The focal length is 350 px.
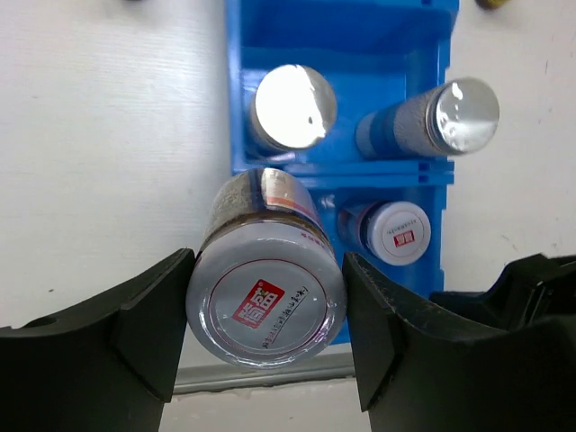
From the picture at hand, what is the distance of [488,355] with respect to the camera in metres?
0.046

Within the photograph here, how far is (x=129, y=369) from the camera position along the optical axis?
8.6cm

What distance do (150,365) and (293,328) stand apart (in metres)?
0.050

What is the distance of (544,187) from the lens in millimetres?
479

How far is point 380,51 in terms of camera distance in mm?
402

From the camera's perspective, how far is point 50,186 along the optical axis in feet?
1.160

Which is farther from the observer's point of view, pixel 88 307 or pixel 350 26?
pixel 350 26

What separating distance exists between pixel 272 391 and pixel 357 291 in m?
0.361

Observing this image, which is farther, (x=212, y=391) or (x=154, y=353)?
(x=212, y=391)

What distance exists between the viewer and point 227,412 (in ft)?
1.366

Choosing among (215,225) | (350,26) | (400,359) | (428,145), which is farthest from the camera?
(350,26)

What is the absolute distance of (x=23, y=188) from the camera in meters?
0.349

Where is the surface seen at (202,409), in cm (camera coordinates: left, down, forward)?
(9.3, 22.3, 41.0)

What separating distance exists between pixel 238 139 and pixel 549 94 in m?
0.442

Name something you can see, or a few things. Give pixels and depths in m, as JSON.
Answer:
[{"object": "blue bin", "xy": [378, 31], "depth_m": 0.348}, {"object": "short jar", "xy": [265, 301], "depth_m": 0.123}]

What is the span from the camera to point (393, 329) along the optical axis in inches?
3.14

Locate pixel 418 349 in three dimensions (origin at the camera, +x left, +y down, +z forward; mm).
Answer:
(-26, 24, 66)

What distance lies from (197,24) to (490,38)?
1.166 feet
